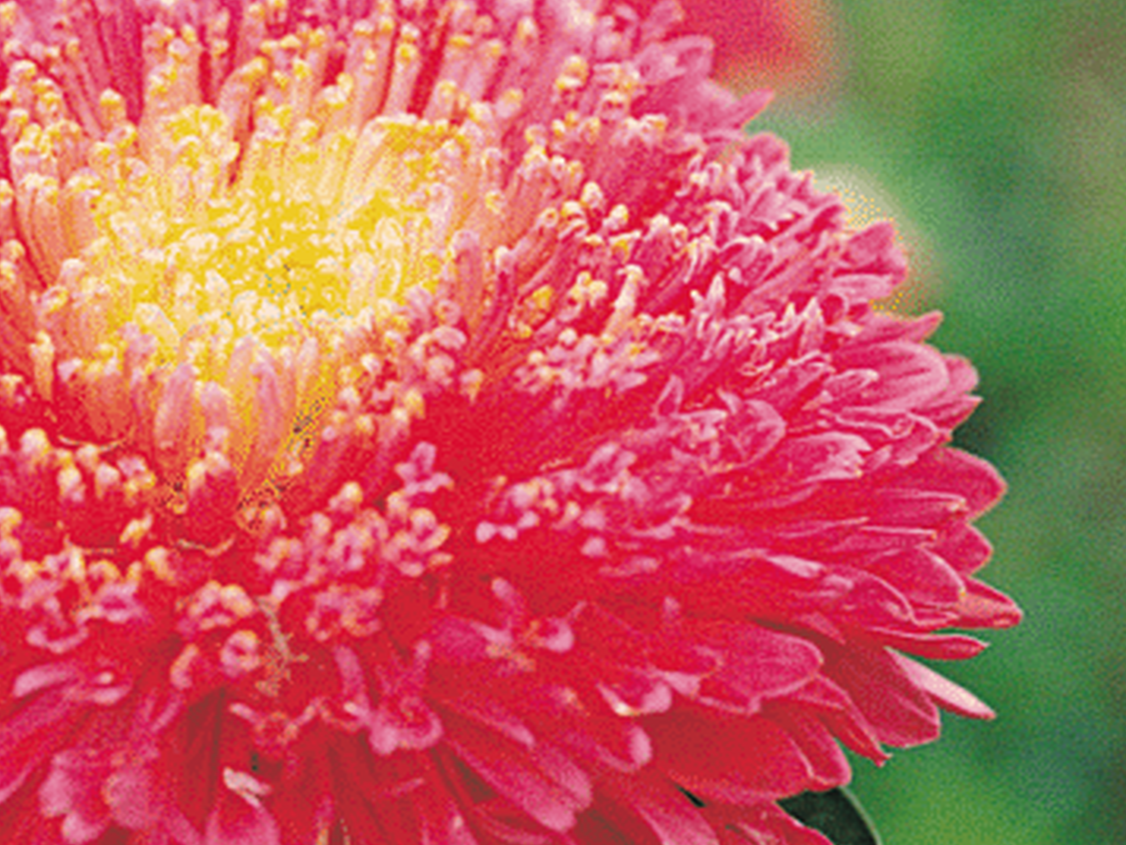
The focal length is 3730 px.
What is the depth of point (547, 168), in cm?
21.2
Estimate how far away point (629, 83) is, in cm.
21.2
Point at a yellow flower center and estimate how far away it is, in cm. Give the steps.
Location: (234, 253)
Edges: (26, 361), (487, 121)
Span in the image = √((487 - 26)² + (361 - 121)²) = 520 px
Actual span ≈ 3.0 cm
Depth = focal length × actual span / span in the image = 3730 × 3.0 / 520 = 21.5 cm
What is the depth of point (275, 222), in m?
0.22
